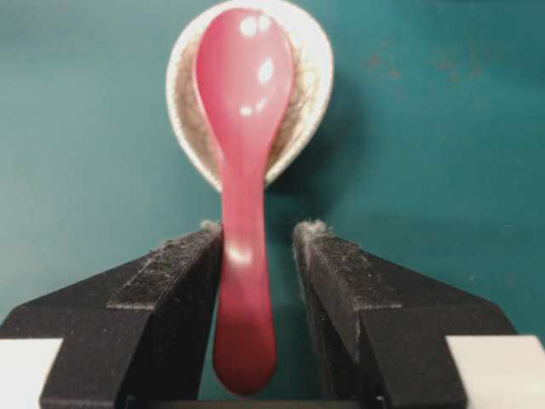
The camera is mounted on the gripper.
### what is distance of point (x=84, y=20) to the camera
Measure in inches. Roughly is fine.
about 11 inches

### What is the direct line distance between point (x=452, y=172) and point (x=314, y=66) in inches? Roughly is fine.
about 3 inches

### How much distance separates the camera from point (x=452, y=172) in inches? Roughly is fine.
about 9 inches

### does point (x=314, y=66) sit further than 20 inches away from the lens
no

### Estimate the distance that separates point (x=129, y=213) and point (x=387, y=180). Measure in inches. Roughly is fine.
about 4 inches

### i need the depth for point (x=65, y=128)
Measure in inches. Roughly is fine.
about 10 inches

